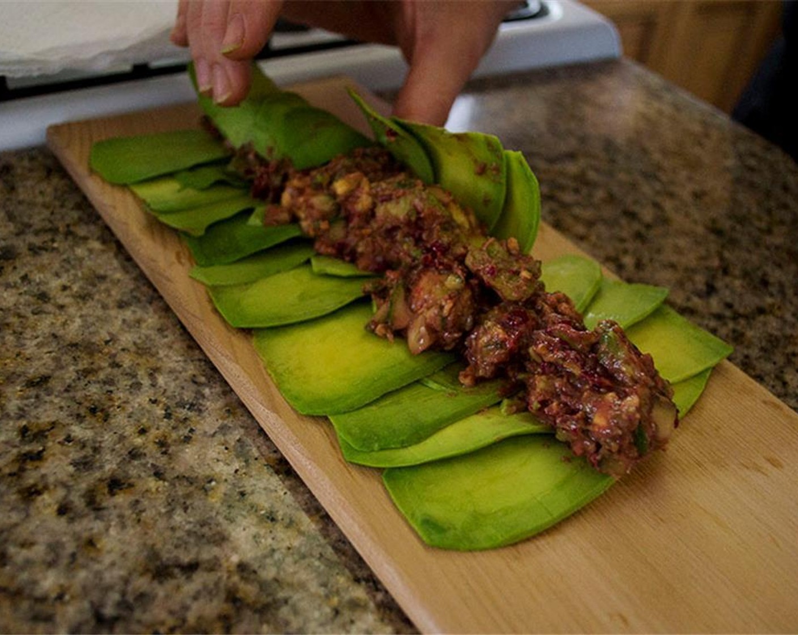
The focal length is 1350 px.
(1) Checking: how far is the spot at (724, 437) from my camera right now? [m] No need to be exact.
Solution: 0.42 metres
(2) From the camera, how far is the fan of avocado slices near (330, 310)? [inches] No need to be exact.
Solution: 17 inches
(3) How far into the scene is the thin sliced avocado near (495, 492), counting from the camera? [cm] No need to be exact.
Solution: 39 centimetres
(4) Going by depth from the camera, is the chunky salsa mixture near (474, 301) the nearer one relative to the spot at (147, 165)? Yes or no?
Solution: yes
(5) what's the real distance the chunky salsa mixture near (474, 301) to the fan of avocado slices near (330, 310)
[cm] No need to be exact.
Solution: 5 centimetres
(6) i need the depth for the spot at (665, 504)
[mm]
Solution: 393 millimetres
